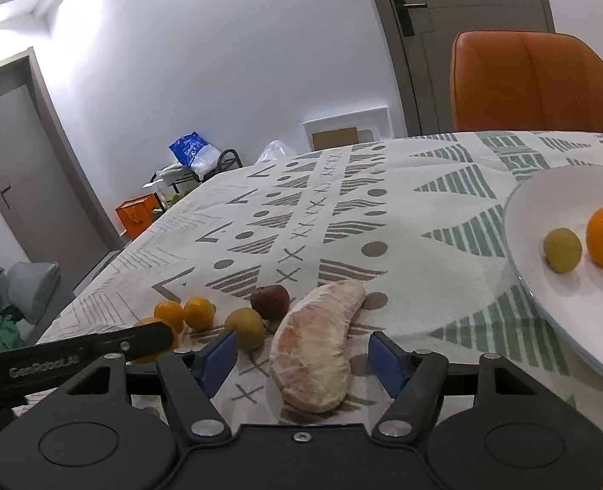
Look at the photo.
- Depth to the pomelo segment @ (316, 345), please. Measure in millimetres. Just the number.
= 160
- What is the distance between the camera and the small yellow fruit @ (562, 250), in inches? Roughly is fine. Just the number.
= 5
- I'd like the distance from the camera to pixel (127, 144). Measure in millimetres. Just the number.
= 2048
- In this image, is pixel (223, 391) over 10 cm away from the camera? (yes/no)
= Yes.
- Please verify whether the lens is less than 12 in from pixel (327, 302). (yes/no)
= Yes.
